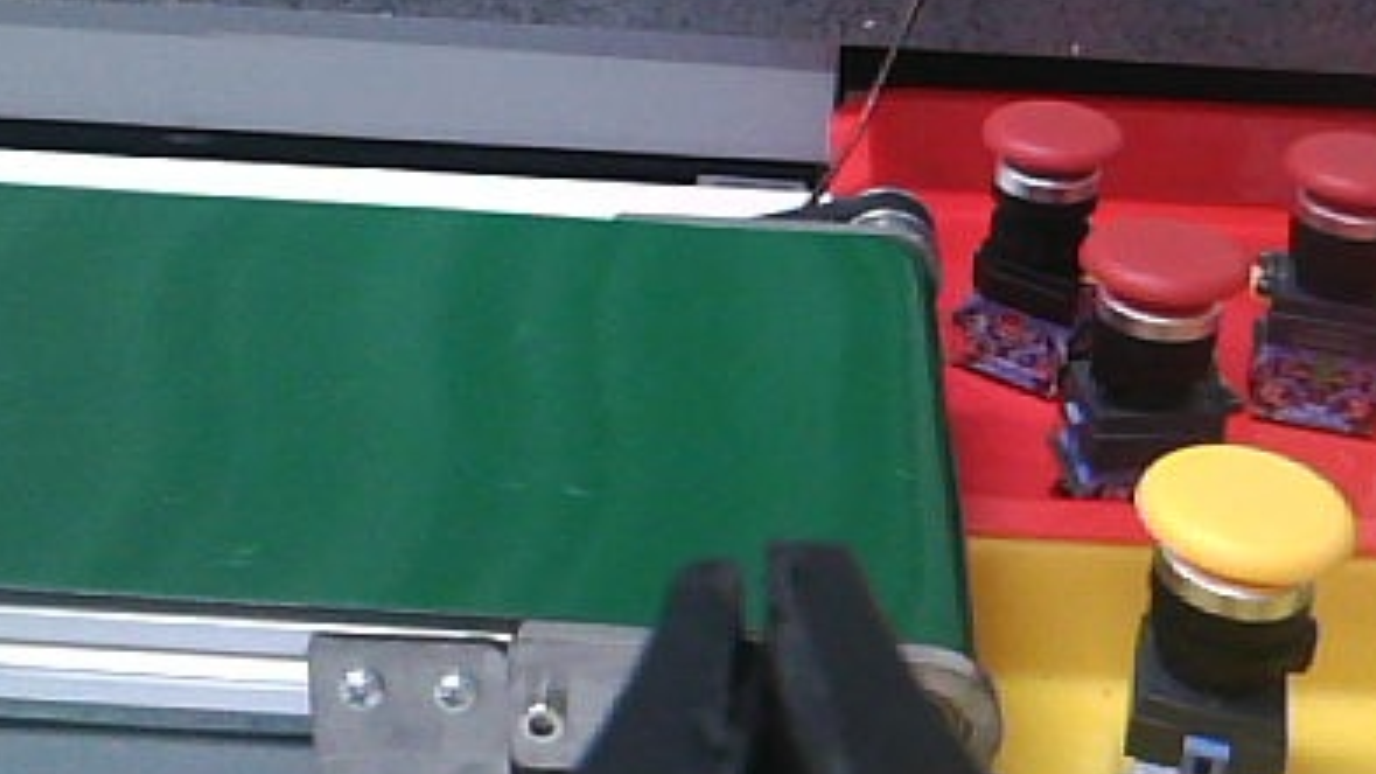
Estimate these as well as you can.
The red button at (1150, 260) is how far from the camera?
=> The depth is 39.3 centimeters.
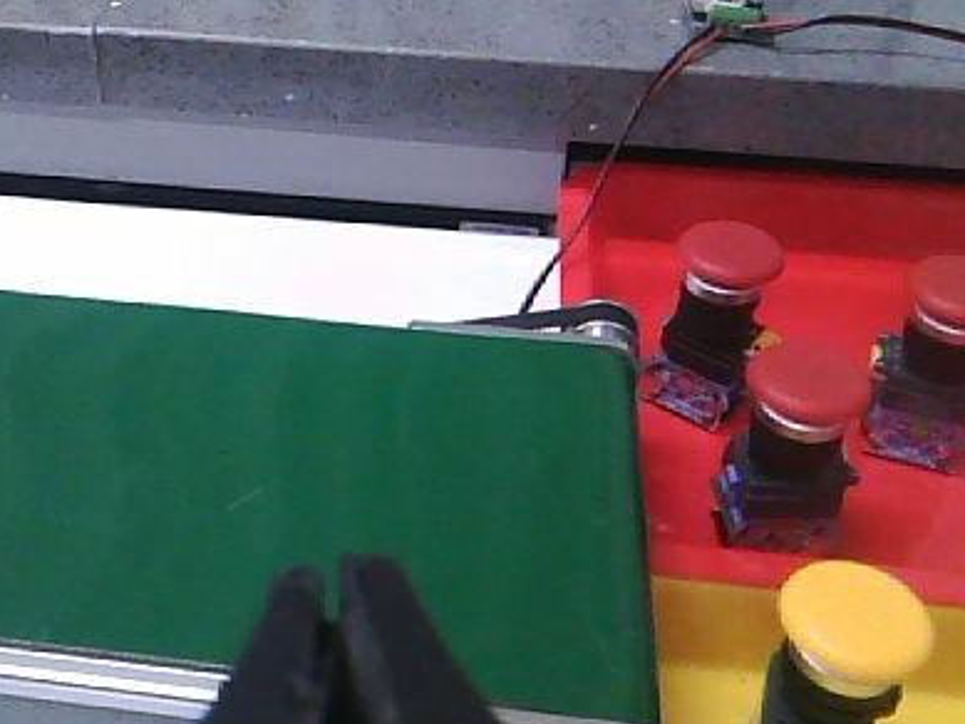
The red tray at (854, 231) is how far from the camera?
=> The depth is 56.7 centimeters.
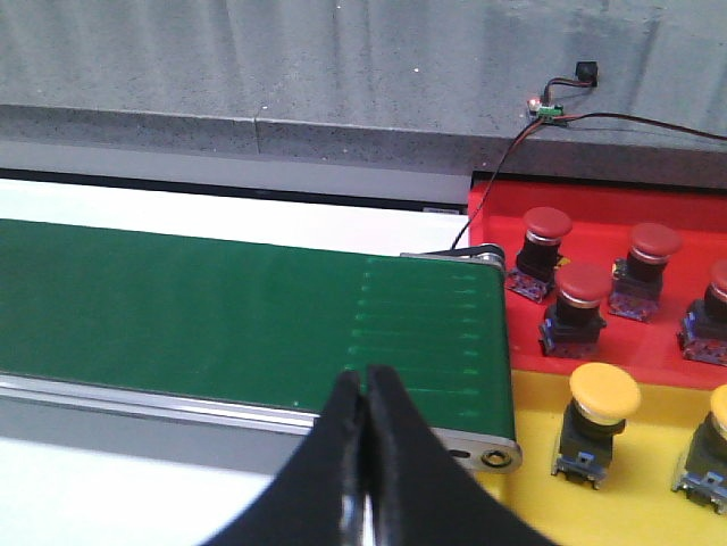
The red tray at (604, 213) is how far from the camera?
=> The depth is 56.6 centimeters.
